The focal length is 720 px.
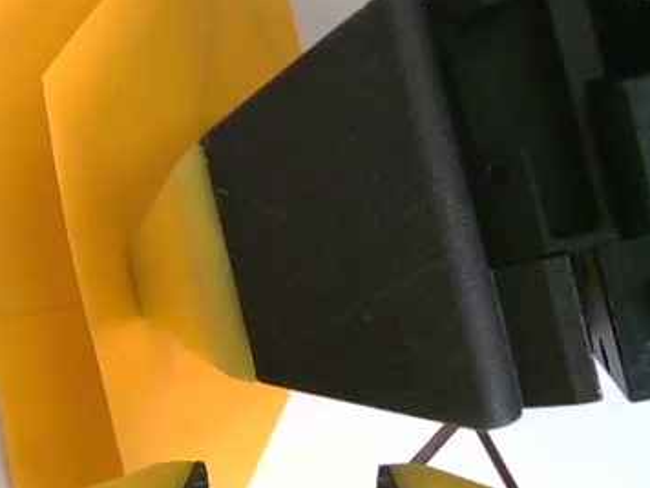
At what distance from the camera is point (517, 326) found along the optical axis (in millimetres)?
97

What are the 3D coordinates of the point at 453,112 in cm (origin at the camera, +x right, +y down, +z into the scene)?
(1.7, -1.7, 9.5)

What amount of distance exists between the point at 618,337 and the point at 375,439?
91mm

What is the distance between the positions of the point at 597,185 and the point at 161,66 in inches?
4.37

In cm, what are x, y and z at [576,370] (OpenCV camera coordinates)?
(3.2, 1.6, 9.6)

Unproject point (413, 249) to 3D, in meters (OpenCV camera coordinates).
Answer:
(0.011, 0.001, 0.091)

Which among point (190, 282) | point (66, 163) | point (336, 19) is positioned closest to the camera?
point (190, 282)

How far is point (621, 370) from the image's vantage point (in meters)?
0.108

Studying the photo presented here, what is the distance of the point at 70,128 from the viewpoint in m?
0.147

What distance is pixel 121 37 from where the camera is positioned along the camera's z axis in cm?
15.9

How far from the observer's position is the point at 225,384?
163mm

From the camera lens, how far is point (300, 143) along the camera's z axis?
0.097 meters

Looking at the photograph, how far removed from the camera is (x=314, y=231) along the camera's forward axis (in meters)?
0.097

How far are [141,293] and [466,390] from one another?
0.078 m

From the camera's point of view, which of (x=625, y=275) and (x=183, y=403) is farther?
(x=183, y=403)

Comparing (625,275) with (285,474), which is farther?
(285,474)

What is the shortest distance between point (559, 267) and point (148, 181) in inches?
3.87

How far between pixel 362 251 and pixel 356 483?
10.2 centimetres

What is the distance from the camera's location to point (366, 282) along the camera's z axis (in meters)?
0.094

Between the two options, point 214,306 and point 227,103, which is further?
point 227,103

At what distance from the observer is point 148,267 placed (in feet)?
0.448

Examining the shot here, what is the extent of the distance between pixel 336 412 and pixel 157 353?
5.0cm

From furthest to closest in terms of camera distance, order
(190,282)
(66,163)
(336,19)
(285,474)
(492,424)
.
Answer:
(336,19)
(285,474)
(66,163)
(190,282)
(492,424)
